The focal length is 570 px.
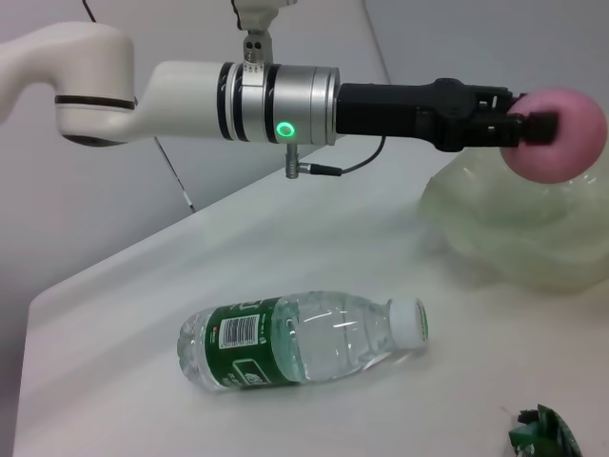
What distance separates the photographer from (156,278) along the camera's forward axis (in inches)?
26.35

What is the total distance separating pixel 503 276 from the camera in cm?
43.3

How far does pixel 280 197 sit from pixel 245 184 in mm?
157

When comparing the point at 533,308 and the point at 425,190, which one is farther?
the point at 425,190

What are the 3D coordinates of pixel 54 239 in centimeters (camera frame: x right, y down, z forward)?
(-35.8, 1.3, 81.1)

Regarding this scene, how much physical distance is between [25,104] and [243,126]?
0.473 m

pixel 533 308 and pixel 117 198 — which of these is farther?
pixel 117 198

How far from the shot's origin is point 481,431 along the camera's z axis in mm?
319

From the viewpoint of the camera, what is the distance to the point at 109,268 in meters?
0.752

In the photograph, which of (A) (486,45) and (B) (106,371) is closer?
(B) (106,371)

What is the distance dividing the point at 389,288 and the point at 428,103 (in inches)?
6.25

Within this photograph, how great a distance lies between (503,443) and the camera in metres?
0.308

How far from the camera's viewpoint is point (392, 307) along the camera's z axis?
1.213 feet

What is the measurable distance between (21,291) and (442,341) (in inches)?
25.38

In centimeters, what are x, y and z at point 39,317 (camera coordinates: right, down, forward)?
(-32.3, 10.4, 69.2)

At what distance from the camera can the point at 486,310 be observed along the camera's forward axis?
40.6cm

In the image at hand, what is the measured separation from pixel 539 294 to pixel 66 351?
45.5cm

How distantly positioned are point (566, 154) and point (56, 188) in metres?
0.665

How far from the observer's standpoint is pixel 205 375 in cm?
40.8

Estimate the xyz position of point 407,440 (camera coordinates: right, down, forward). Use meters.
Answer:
(0.055, 0.121, 0.333)

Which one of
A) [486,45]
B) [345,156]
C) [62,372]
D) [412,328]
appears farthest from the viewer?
[345,156]

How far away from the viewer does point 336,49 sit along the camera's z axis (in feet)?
2.822

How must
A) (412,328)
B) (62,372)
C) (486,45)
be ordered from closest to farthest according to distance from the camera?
(412,328), (62,372), (486,45)
